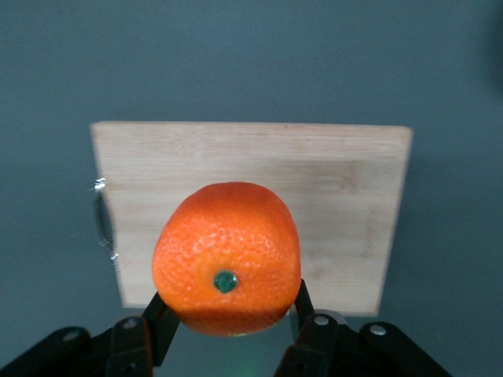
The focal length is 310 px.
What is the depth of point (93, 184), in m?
0.35
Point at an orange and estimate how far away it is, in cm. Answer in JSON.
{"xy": [225, 261], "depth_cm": 11.7}
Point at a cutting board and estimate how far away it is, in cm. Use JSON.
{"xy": [338, 174], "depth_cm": 32.5}
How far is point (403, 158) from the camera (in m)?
0.32
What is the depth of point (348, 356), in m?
0.10
